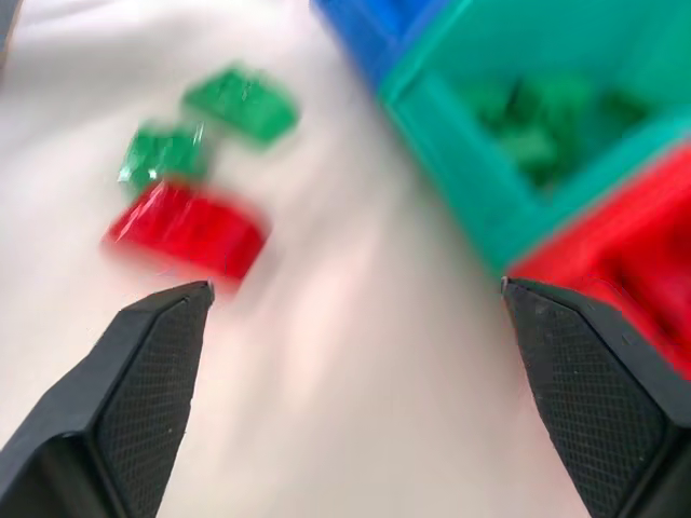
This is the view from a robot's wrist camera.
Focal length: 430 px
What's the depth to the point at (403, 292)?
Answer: 179 mm
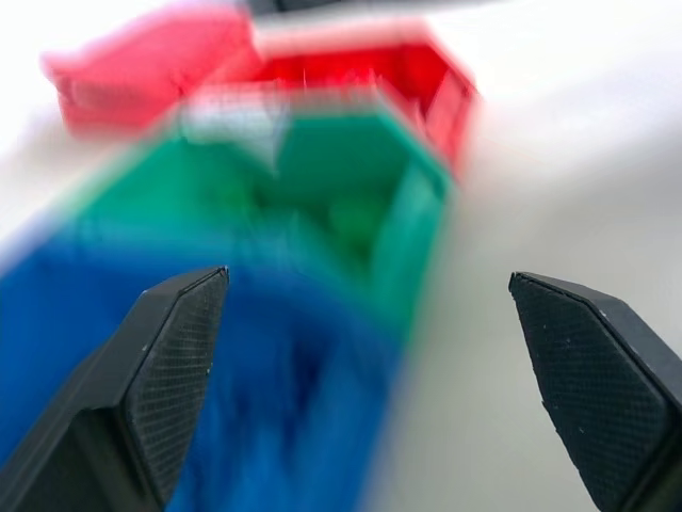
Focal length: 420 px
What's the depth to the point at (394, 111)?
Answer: 231 mm
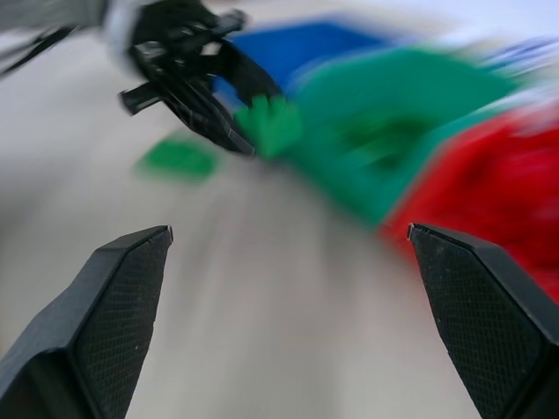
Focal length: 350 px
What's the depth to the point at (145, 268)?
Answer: 82 mm
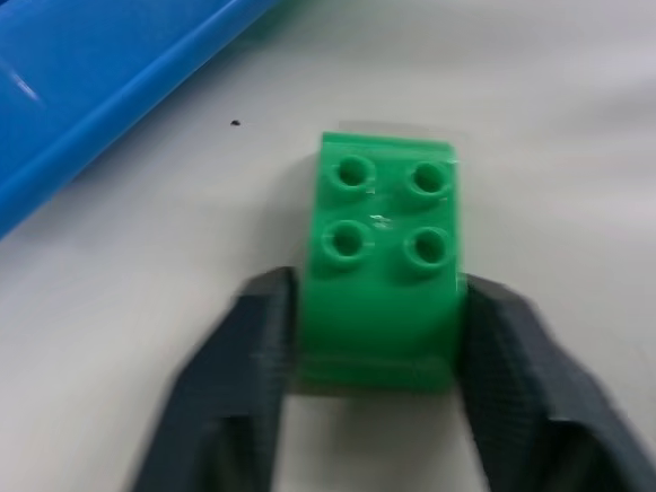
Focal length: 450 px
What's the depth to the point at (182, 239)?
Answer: 117 mm
